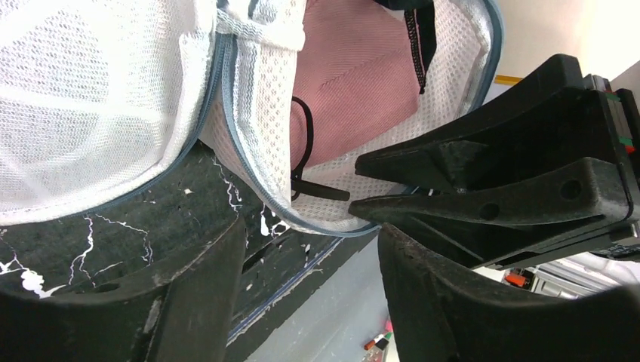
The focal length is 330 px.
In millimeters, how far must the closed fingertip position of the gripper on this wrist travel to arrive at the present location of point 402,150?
80

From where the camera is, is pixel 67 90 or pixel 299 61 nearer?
pixel 67 90

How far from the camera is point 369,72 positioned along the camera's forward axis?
0.689 ft

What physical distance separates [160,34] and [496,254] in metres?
0.18

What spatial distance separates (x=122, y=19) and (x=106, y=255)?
0.494 feet

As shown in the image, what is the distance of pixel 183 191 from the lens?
0.756ft

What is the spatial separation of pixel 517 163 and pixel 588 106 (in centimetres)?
4.1

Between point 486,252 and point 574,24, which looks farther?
point 574,24

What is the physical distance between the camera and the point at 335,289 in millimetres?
495

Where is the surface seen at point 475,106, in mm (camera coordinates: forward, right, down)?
(209, 104, -50)

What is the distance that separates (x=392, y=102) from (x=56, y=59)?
0.18 m

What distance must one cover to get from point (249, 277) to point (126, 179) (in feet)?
0.67

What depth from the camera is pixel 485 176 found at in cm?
19.4

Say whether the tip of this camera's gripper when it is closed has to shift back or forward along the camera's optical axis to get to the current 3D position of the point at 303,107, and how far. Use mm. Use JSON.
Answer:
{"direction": "forward", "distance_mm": 45}

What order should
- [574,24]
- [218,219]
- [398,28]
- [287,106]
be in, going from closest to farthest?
[287,106] < [398,28] < [218,219] < [574,24]

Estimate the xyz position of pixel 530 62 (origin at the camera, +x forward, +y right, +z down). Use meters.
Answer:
(0.389, 0.260, -0.146)

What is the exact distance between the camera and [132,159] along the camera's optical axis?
139mm

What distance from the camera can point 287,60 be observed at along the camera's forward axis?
130 millimetres

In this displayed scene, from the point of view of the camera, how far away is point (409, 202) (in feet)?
0.56

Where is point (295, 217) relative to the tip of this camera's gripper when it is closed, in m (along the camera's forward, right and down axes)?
(0.004, -0.007, -0.003)

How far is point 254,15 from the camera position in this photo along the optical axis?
11.9 centimetres

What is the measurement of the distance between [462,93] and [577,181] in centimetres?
10.9

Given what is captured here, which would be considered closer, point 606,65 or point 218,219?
point 218,219

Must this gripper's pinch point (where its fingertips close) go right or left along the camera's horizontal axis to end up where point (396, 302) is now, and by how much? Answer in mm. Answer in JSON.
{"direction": "right", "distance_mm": 30}

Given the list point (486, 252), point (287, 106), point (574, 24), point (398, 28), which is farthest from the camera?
point (574, 24)

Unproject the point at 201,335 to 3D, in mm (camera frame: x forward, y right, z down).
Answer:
(95, -33, 44)

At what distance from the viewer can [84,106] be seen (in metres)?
0.11
